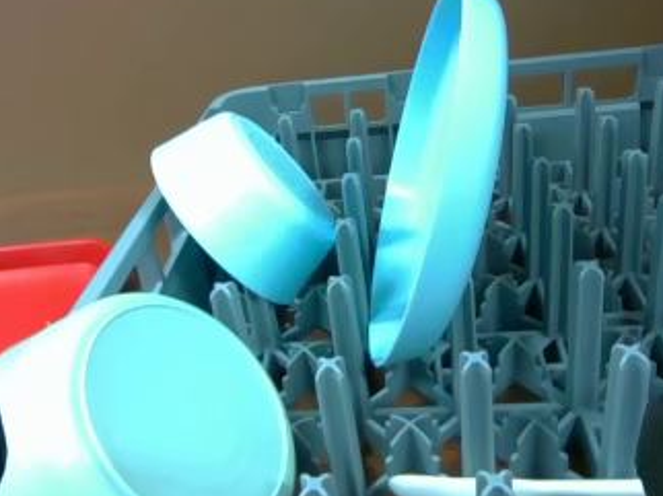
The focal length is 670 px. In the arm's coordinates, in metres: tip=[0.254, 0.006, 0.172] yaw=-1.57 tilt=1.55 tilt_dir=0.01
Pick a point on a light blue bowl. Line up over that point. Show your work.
Light blue bowl: at (454, 120)
Going straight down, the gripper lands: below the image
Gap right in the image: about 0.043 m
Gap up in the image: about 0.150 m
Image right, in the arm's axes = (cos(yaw), sin(yaw)) = (cos(-1.57), sin(-1.57)) = (0.001, -1.000)
Image up, in the arm's axes = (-sin(yaw), cos(yaw)) = (1.000, 0.001)
Move = gap right * image right + gap up * image up = 0.043 * (0.001, -1.000) + 0.150 * (1.000, 0.001) = (0.150, -0.043) m
New position = tip + move = (0.254, 0.006) + (0.150, -0.043) = (0.404, -0.037) m
Length of the move = sqrt(0.150^2 + (-0.043)^2) = 0.156 m
Lined up already (within 0.02 m)? 0.156 >= 0.02, so no
